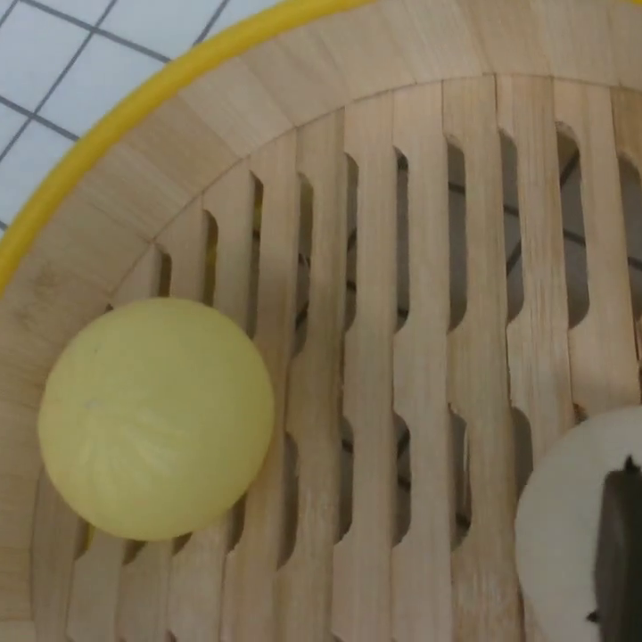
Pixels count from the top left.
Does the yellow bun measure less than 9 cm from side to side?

yes

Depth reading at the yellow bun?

around 17.4 cm

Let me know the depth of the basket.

around 22.4 cm

